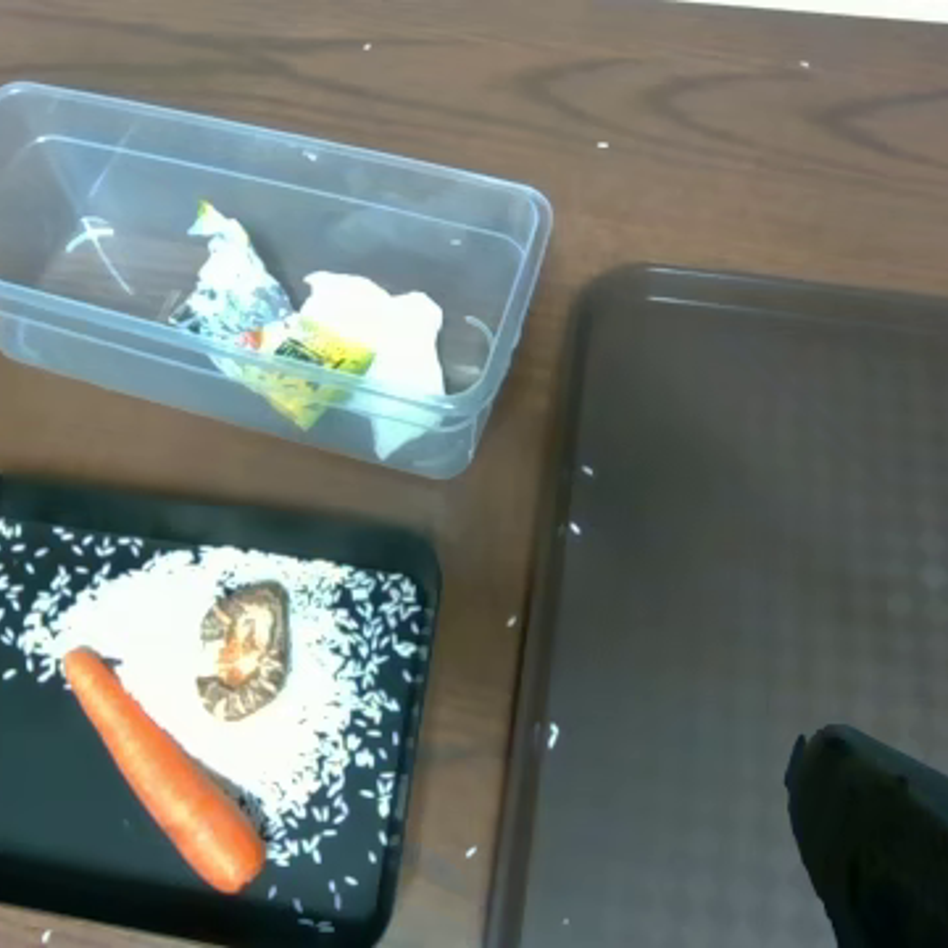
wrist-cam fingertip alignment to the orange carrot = 8 centimetres to the left / 22 centimetres down.
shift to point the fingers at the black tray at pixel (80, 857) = 14 centimetres to the left / 25 centimetres down.
